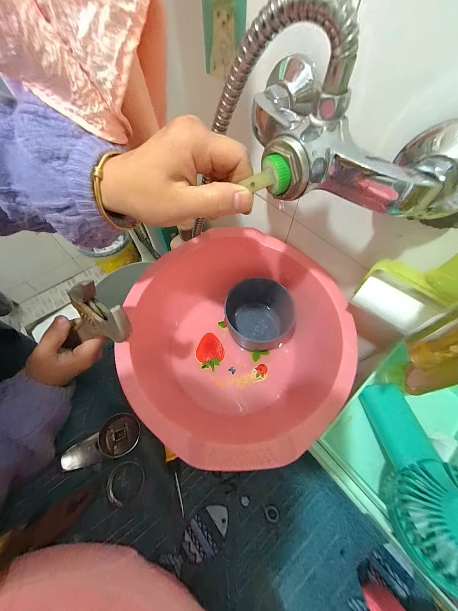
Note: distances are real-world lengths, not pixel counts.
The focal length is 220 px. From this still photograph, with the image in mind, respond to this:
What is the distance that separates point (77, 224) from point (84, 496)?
325mm

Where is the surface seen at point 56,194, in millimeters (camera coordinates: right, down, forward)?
(-136, -87, 174)

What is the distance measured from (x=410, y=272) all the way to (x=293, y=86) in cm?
19.8

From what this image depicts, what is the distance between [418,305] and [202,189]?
0.738 ft

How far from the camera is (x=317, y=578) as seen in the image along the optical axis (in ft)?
0.827

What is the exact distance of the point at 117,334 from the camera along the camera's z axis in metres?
0.211

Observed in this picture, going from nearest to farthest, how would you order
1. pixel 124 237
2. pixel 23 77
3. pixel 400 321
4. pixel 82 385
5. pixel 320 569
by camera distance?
pixel 23 77
pixel 400 321
pixel 320 569
pixel 82 385
pixel 124 237

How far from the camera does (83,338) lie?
0.273 metres

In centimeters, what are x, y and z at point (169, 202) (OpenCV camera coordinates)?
(-4.2, -7.3, 15.6)

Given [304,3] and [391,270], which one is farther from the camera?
[391,270]

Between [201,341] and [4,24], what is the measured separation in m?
0.350

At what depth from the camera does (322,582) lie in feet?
0.823

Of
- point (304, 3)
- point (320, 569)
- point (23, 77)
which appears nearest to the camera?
point (304, 3)

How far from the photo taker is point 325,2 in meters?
0.109

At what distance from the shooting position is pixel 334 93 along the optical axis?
5.34 inches

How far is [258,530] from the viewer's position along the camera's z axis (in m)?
0.272

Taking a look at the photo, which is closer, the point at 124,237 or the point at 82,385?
the point at 82,385

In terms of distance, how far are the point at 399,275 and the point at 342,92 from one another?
0.154 m

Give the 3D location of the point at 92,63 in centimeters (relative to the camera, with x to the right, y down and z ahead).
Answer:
(-8.5, -15.0, 13.8)

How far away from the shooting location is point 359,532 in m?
0.268

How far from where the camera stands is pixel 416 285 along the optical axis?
0.659 ft

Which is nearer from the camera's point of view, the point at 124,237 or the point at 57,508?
the point at 57,508
